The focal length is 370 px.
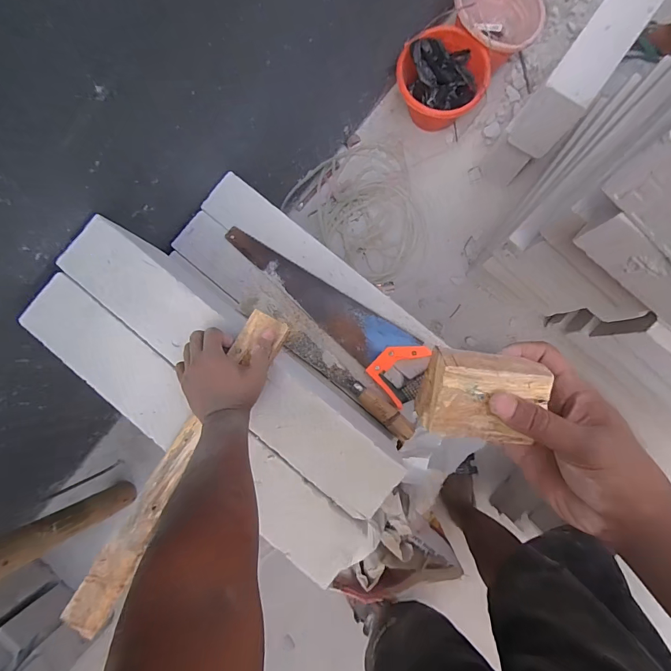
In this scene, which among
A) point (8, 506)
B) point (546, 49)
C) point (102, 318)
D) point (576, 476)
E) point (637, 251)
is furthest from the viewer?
point (546, 49)

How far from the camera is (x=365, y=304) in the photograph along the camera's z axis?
2.383 ft

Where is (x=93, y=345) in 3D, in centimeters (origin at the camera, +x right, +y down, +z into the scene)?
(-34.6, 1.4, 53.2)

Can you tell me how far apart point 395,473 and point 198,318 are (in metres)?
0.356

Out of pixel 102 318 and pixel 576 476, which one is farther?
pixel 102 318

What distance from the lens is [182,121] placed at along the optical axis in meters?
0.573

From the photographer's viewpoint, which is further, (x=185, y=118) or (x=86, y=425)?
(x=86, y=425)

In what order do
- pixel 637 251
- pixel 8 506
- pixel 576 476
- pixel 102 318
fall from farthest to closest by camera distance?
pixel 8 506
pixel 102 318
pixel 637 251
pixel 576 476

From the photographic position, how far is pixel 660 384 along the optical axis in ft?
2.732

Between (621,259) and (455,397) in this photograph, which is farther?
(621,259)

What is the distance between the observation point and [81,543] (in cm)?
119.9

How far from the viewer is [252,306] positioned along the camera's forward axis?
2.423ft

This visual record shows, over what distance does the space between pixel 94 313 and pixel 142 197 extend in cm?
20.8

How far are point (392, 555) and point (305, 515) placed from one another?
312 millimetres

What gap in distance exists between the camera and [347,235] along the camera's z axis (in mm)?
1123

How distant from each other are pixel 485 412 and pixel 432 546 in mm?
680

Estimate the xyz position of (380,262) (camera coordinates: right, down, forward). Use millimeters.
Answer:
(138, -222, 1130)

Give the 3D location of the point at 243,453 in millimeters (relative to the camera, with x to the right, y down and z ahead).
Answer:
(-101, 130, 412)

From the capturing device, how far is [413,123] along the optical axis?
44.70 inches

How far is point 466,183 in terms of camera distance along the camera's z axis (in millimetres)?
1137

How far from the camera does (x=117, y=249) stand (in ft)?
1.765

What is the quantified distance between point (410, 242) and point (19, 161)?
926 millimetres

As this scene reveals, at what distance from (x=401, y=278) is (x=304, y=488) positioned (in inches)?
29.91
